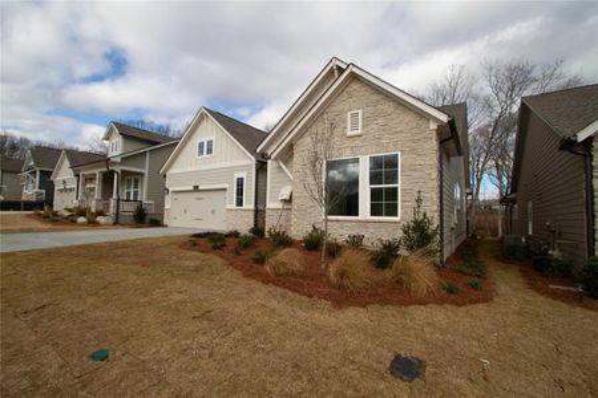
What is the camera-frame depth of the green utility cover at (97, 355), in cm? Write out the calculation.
Opposite edges: (88, 355), (109, 355)
Real size across the view ≈ 25.3 cm
Apparent size = 109 − 88 = 21 px
Focal length ≈ 260 px
Depth = focal length × real size / apparent size = 260 × 25.3 / 21 = 313.2 cm
